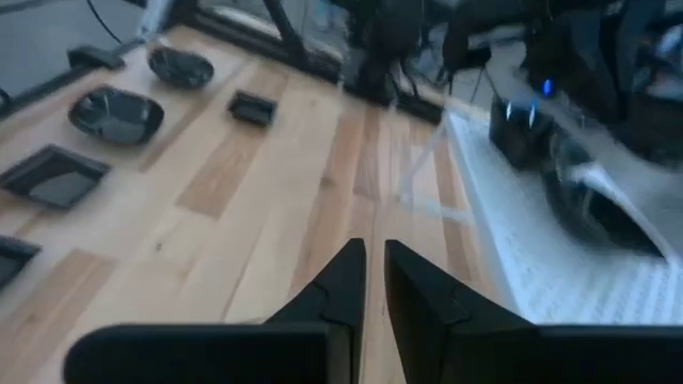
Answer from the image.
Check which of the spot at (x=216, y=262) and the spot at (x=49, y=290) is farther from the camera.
The spot at (x=216, y=262) is deeper.
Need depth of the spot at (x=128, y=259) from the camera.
28.5 cm or so.
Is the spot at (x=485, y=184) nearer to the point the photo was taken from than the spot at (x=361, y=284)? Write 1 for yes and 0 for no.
0
